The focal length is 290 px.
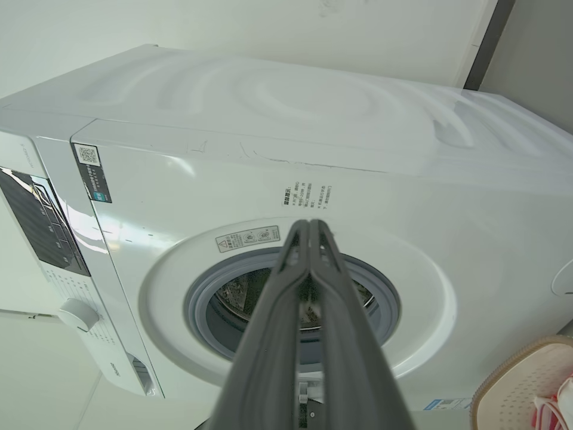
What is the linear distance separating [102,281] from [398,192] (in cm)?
39.7

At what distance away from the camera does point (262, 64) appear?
0.624 m

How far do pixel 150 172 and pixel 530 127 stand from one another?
2.064 ft

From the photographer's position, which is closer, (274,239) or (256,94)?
(274,239)

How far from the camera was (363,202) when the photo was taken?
312mm

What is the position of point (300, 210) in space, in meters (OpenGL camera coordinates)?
(0.015, 0.005, -0.321)

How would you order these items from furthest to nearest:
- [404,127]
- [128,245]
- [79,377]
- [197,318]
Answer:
1. [79,377]
2. [197,318]
3. [404,127]
4. [128,245]

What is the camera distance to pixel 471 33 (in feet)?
2.324

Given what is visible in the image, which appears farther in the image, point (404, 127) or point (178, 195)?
point (404, 127)

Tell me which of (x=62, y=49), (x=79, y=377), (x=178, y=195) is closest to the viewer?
(x=178, y=195)

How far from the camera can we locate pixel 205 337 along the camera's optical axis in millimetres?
516

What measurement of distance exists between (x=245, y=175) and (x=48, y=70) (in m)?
0.851

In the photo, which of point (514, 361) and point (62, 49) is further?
point (62, 49)

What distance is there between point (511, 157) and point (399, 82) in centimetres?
39.4

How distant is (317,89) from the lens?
0.519 m

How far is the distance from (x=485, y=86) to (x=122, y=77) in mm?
854

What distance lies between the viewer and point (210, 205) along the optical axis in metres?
0.322

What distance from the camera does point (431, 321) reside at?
48.0 cm

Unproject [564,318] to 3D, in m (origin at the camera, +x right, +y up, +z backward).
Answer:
(0.452, -0.169, -0.441)

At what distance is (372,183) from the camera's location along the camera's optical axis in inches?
11.76

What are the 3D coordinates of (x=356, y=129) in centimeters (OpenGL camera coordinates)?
(9.1, 11.2, -38.1)

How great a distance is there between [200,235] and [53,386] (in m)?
1.347

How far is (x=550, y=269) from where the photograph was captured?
372 millimetres
